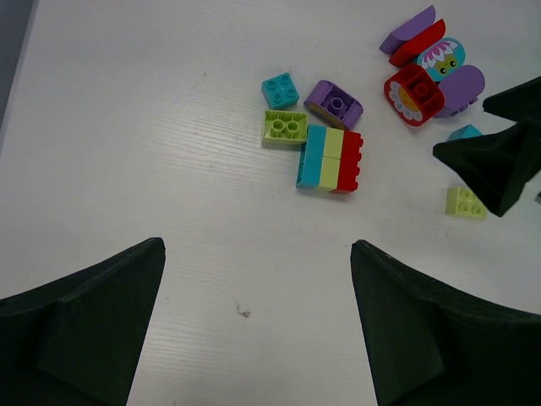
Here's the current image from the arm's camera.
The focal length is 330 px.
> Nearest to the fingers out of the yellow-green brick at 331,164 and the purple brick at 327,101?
The yellow-green brick, it's closer.
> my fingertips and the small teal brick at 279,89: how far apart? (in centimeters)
Close to 25.5 cm.
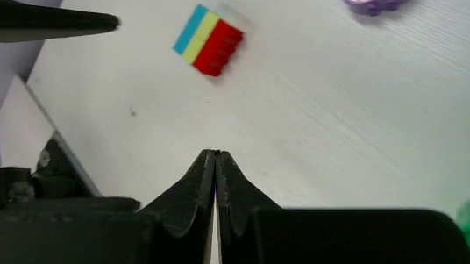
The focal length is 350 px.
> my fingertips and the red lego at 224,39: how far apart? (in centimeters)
Close to 25.6 cm.
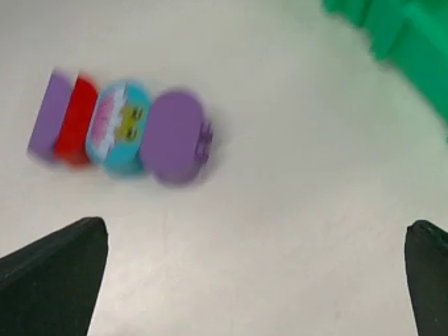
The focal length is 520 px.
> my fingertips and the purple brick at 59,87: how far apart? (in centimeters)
Close to 26.8 cm.
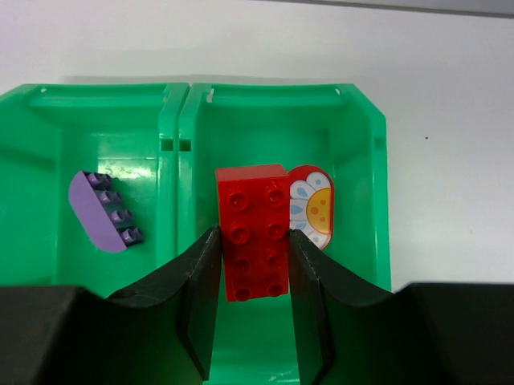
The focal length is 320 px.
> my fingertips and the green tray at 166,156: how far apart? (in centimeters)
Close to 6.8 cm.
